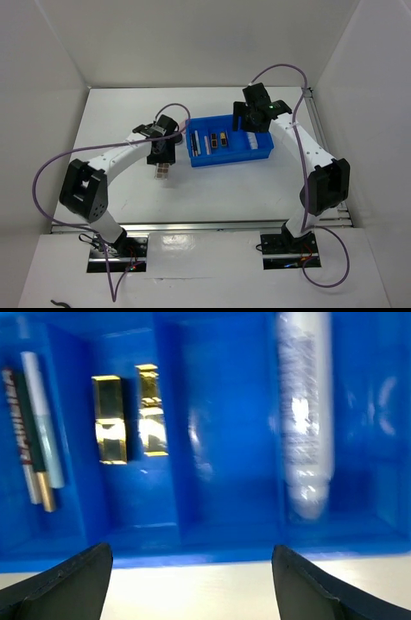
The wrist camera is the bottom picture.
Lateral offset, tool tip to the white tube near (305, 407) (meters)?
Right 0.079 m
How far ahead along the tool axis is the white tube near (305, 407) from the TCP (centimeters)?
13.6 cm
